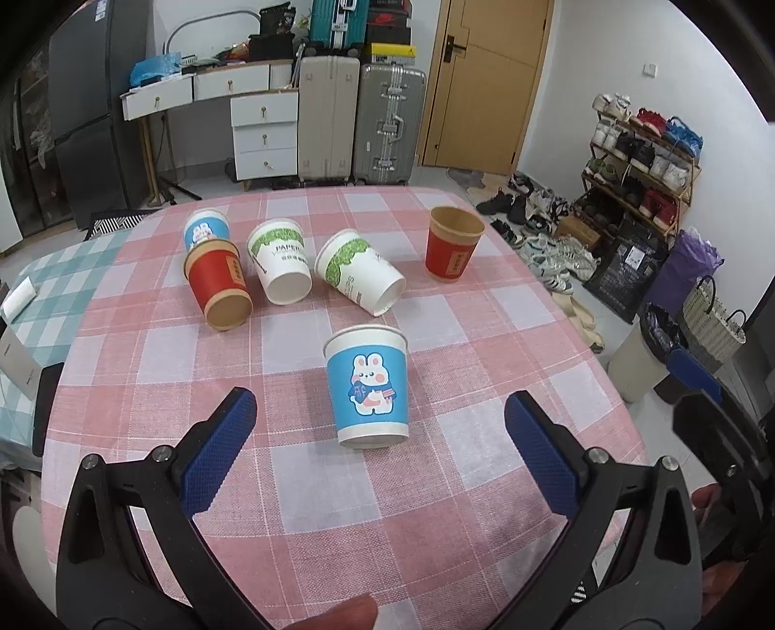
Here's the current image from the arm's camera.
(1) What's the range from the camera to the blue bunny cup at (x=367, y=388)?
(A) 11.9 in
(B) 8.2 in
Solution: B
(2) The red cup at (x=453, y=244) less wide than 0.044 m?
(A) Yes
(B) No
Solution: B
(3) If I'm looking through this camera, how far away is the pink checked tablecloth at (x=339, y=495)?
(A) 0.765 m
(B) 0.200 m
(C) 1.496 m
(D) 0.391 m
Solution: B
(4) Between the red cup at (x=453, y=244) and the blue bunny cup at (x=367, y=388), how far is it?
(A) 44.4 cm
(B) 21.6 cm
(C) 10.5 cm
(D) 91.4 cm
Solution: B
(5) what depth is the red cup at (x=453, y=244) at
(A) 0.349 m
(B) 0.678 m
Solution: A
